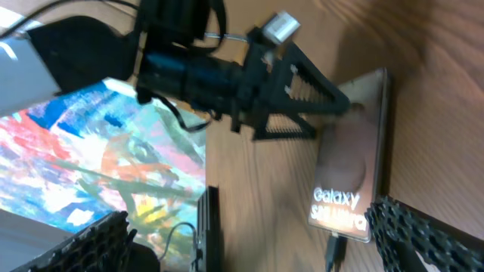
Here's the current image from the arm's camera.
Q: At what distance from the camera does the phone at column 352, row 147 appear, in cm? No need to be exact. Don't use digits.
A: Twenty-three centimetres.
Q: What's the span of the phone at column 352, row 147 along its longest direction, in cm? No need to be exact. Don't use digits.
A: Sixteen centimetres.
